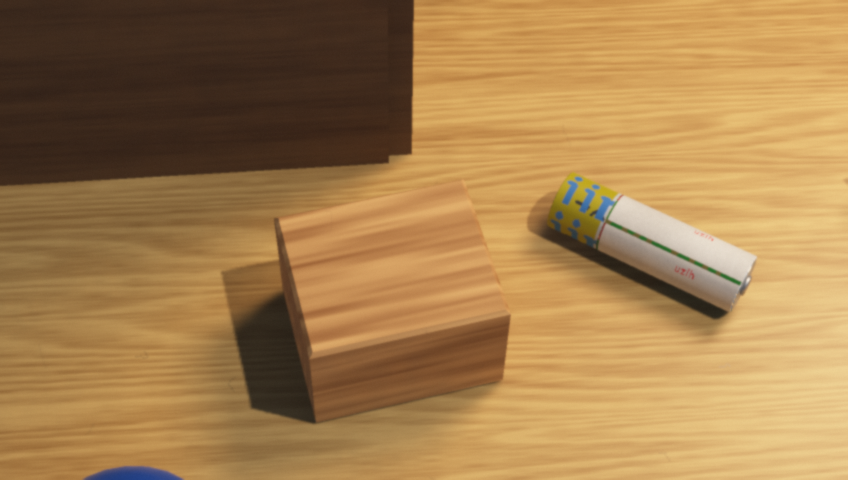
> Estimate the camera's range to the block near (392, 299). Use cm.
Looks like 44.4 centimetres.
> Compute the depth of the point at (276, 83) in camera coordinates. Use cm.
I'd estimate 48.7 centimetres.
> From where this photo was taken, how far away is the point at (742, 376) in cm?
48.1 centimetres from the camera.
